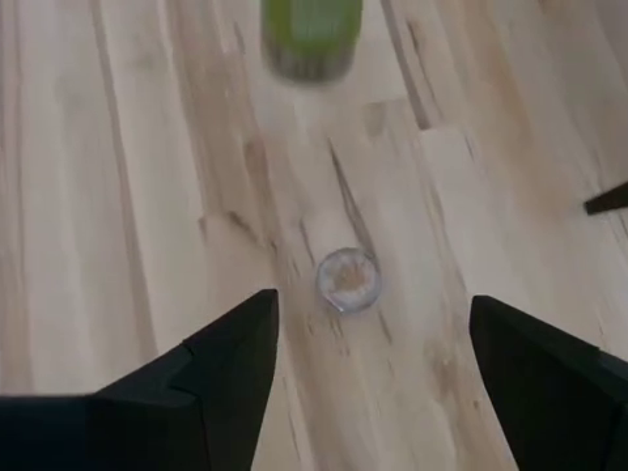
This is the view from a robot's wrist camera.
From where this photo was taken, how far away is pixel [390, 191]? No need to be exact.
0.32 metres.

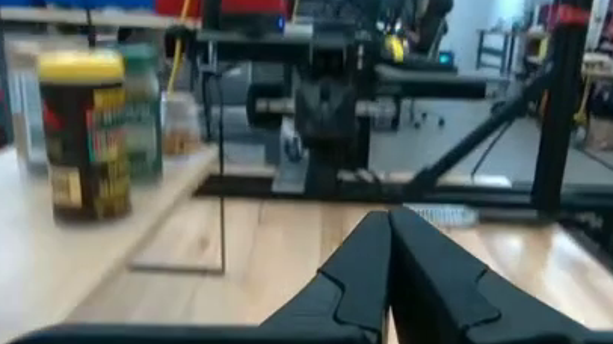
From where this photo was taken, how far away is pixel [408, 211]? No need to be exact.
0.10 metres.

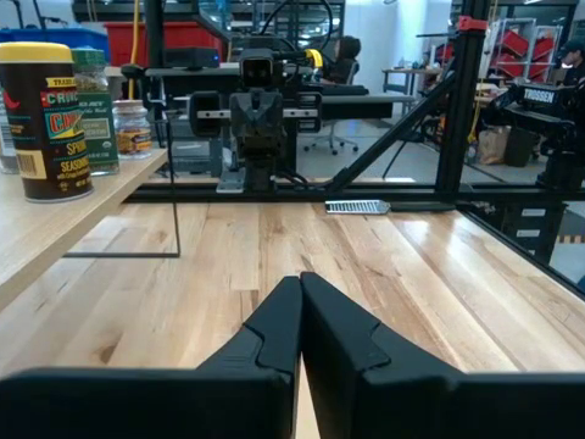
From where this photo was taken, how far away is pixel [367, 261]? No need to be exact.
0.53 metres.

